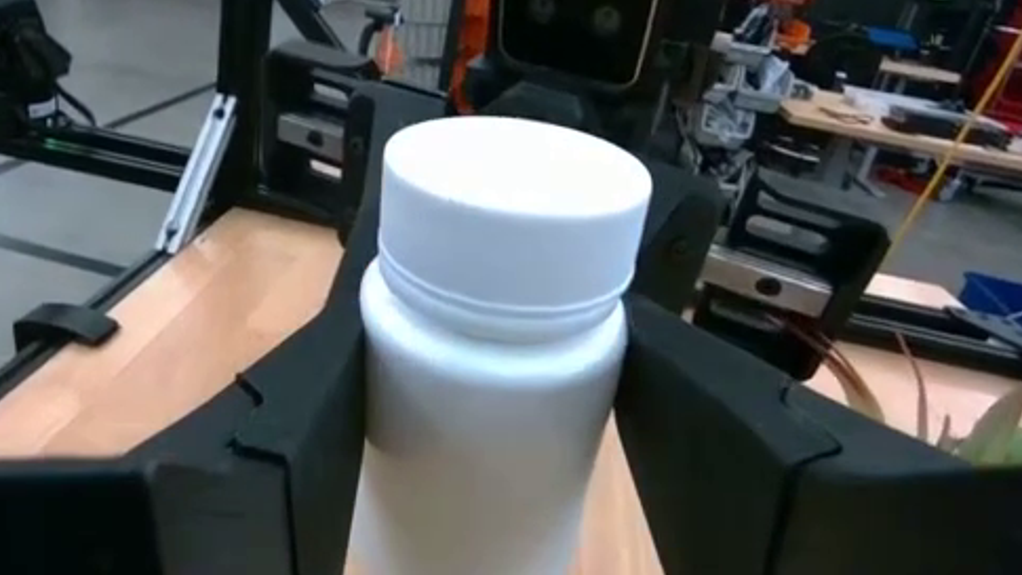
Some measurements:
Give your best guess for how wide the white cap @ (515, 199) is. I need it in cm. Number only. 3.2
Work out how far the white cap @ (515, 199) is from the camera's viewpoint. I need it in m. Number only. 0.080
